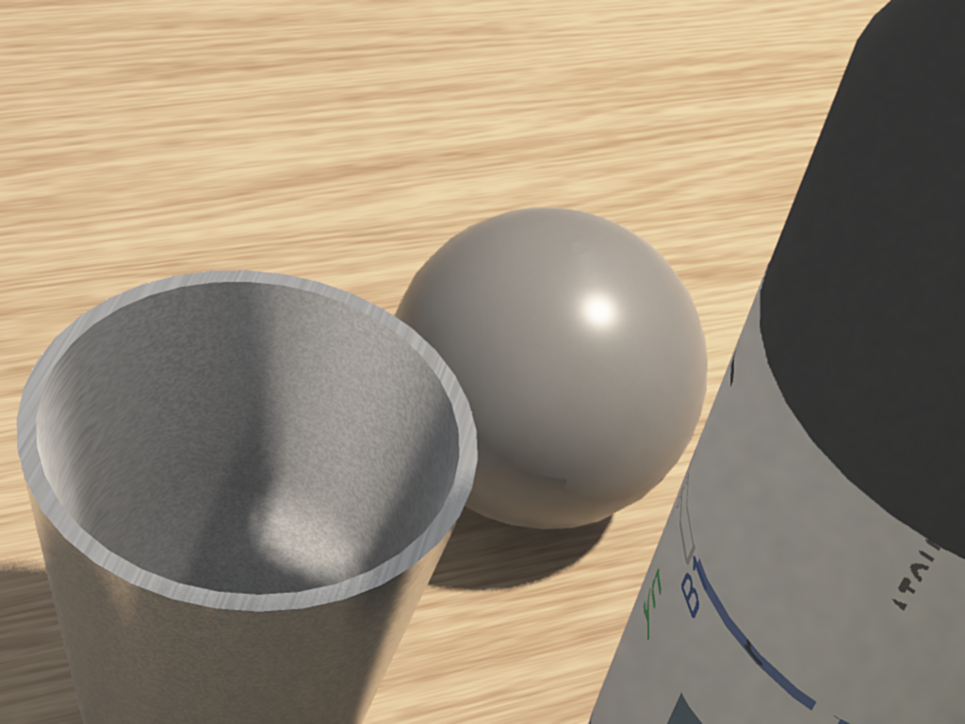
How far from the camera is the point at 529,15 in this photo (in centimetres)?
53.0

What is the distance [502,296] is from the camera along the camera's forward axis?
0.334 meters

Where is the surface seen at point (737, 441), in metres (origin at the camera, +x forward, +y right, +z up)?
(0.216, 0.034, -0.010)

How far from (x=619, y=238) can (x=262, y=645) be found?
135 millimetres

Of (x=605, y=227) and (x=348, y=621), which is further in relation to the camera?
(x=605, y=227)

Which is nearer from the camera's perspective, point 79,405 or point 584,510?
point 79,405

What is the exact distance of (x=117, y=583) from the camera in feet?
0.799

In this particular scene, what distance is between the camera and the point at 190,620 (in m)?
0.245

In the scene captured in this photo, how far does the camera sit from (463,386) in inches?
13.18

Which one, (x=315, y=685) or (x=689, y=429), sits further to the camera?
(x=689, y=429)

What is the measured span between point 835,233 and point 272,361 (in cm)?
13.9

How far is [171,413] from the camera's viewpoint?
11.93 inches

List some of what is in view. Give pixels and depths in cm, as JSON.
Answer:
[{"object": "cup", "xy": [239, 495], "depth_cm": 32.1}]

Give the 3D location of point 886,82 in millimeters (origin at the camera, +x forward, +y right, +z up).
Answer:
(182, 45, 31)

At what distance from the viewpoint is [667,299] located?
0.344 metres

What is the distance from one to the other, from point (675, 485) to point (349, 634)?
15.4cm

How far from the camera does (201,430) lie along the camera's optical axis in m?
0.309
